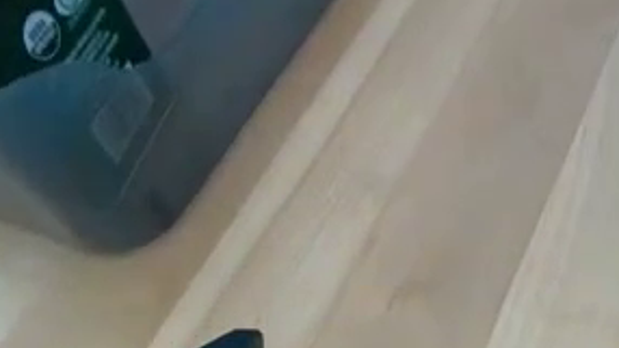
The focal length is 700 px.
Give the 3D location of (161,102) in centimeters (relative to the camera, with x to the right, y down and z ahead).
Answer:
(-4.3, -2.0, 21.6)

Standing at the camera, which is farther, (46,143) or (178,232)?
(178,232)

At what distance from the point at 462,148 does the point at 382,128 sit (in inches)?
1.16

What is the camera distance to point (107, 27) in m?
0.23

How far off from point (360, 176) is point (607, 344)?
0.314ft

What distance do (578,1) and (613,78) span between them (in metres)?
0.04

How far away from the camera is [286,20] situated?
266 mm

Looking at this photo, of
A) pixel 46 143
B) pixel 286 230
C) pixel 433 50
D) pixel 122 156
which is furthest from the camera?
pixel 433 50

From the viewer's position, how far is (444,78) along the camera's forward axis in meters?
0.25

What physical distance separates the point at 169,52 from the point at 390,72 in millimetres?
85

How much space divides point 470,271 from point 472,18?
0.363ft

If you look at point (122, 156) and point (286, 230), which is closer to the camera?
point (122, 156)

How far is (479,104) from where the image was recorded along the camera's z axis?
24.2 cm

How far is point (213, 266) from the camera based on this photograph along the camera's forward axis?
22.6 centimetres

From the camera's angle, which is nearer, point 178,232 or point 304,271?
point 304,271

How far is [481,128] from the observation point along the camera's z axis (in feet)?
0.78

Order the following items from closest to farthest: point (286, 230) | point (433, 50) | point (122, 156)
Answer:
point (122, 156)
point (286, 230)
point (433, 50)

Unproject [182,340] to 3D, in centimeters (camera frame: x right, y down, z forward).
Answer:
(-3.8, 5.0, 21.3)

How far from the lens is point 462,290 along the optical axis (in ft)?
0.66

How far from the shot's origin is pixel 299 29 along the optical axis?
0.28m

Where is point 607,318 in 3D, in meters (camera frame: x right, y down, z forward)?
(0.083, 0.040, 0.185)

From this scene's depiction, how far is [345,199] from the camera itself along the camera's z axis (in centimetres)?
23.1

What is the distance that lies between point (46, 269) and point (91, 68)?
85 mm
